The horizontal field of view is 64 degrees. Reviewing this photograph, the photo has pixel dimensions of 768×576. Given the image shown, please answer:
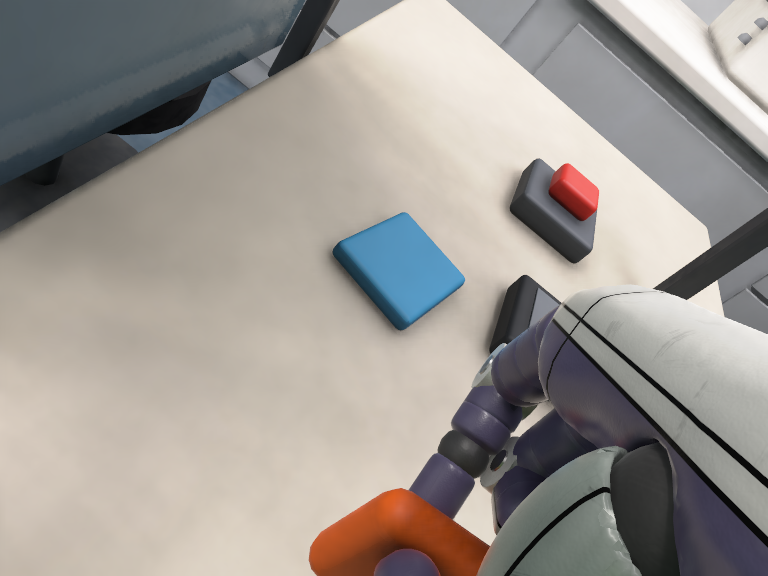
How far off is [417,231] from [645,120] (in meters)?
1.360

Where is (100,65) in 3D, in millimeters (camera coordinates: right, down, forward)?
(-184, -145, 397)

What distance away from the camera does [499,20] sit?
65.07 inches

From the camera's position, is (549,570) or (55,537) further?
(55,537)

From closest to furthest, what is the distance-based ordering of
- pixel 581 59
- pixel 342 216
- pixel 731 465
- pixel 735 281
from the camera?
1. pixel 731 465
2. pixel 342 216
3. pixel 581 59
4. pixel 735 281

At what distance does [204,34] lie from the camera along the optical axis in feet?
1.648

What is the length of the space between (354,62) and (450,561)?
2.261ft

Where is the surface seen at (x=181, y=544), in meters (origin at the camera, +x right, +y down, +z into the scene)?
(-0.103, 0.130, 0.310)

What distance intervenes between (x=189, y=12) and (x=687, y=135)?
1558 millimetres

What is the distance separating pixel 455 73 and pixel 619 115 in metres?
0.961

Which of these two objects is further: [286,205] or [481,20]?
[481,20]

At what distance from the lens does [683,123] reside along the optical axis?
1.643 m

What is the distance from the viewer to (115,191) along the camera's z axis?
1.380 feet

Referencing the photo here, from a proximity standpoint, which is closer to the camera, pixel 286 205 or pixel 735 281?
pixel 286 205

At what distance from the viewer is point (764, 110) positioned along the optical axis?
169.7 centimetres

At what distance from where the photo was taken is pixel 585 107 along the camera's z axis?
1702 millimetres

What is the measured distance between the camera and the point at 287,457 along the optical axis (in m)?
0.373

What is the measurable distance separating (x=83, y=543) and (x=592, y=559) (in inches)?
11.16

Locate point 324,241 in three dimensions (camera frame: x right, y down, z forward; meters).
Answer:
(-0.050, -0.039, 0.513)

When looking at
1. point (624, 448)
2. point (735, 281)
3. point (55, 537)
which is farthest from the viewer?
point (735, 281)

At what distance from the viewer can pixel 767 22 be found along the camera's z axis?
164.1cm

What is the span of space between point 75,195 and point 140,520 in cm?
21.7

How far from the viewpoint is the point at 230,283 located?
0.429 metres
